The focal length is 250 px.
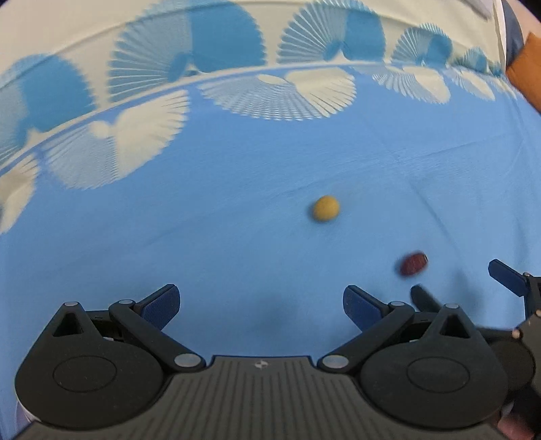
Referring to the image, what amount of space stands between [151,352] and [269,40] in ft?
1.528

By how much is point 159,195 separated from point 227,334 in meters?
0.172

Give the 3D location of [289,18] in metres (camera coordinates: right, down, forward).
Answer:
(0.047, -0.365, 0.327)

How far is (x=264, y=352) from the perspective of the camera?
19.1cm

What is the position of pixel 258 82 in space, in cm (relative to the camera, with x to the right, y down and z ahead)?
(-0.7, -24.2, 37.5)

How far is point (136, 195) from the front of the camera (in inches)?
10.79

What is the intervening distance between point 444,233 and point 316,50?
15.52 inches

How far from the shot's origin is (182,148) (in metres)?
0.308

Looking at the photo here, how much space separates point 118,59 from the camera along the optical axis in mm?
278

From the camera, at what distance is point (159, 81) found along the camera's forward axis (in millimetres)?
336

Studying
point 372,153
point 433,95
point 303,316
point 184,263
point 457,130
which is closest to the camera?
point 303,316

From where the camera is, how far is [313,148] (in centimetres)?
30.2

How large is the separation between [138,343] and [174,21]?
1.371 ft

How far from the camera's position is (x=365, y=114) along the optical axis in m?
0.338

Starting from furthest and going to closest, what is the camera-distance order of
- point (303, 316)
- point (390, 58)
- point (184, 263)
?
point (390, 58)
point (184, 263)
point (303, 316)

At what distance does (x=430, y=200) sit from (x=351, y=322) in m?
0.185

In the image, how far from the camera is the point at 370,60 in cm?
43.4

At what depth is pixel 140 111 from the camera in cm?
34.0

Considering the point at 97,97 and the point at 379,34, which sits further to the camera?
the point at 379,34

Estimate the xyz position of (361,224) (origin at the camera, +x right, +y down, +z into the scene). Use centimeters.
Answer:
(10.3, -0.1, 24.8)

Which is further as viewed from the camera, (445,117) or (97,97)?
(445,117)

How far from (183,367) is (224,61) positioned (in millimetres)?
437

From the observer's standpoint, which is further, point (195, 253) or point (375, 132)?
point (375, 132)
